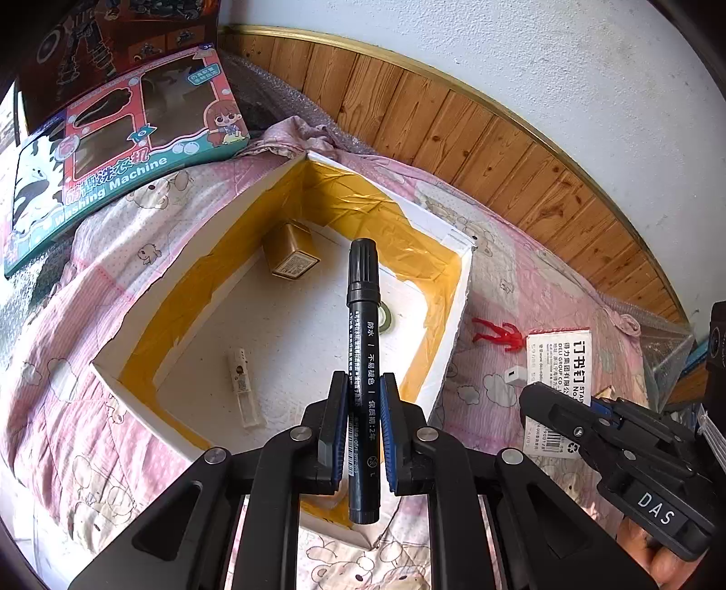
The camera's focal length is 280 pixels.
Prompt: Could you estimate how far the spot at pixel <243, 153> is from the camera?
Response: 0.376 m

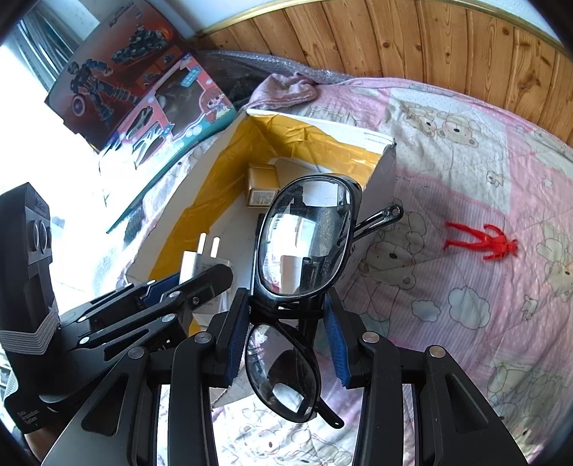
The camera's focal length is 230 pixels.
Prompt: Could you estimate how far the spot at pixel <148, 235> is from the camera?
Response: 0.277 m

